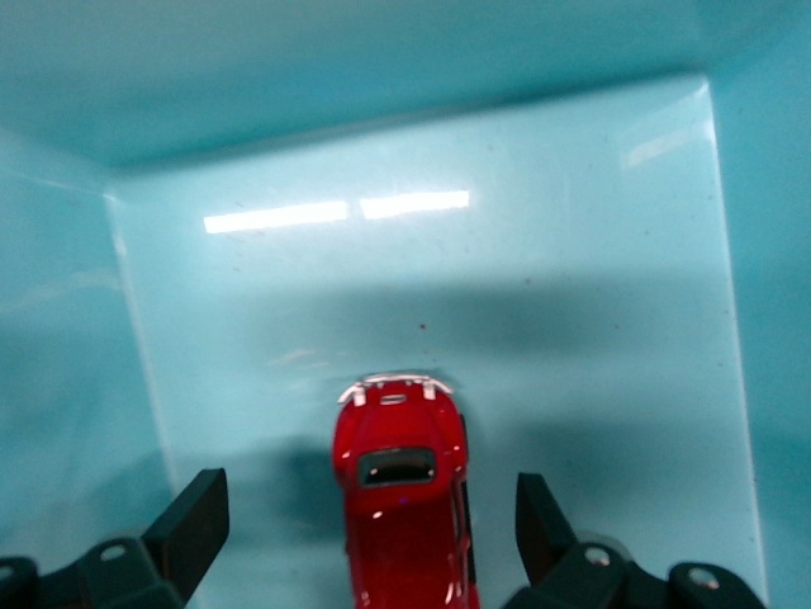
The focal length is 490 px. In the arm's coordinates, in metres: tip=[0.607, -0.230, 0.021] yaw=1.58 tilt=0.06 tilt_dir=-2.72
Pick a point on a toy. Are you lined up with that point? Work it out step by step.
Toy: at (403, 487)
Where the gripper would land: (376, 485)
Error right in the picture ≈ 0.009 m
Error up in the picture ≈ 0.007 m
Picture right, in the arm's axes = (cos(yaw), sin(yaw)) = (cos(1.58), sin(1.58)) = (-0.009, 1.000)
Picture up, in the arm's axes = (-sin(yaw), cos(yaw)) = (-1.000, -0.009)
Move = error right × picture right + error up × picture up = 0.009 × (-0.009, 1.000) + 0.007 × (-1.000, -0.009) = (-0.007, 0.009) m
New position = tip + move = (0.607, -0.230) + (-0.007, 0.009) = (0.600, -0.221) m
Distance to move = √((-0.007)² + 0.009²) = 0.011 m
Lined up (within 0.02 m)? 0.011 < 0.02, so yes
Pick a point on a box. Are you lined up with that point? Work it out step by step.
Box: at (255, 319)
Where the gripper would land: (376, 485)
Error right in the picture ≈ -0.046 m
Error up in the picture ≈ 0.054 m
Picture right, in the arm's axes = (cos(yaw), sin(yaw)) = (cos(1.58), sin(1.58)) = (-0.009, 1.000)
Picture up, in the arm's axes = (-sin(yaw), cos(yaw)) = (-1.000, -0.009)
Move = error right × picture right + error up × picture up = -0.046 × (-0.009, 1.000) + 0.054 × (-1.000, -0.009) = (-0.054, -0.046) m
New position = tip + move = (0.607, -0.230) + (-0.054, -0.046) = (0.553, -0.276) m
Distance to move = √((-0.054)² + (-0.046)²) = 0.071 m
Lined up (within 0.02 m)? 0.071 ≥ 0.02, so no
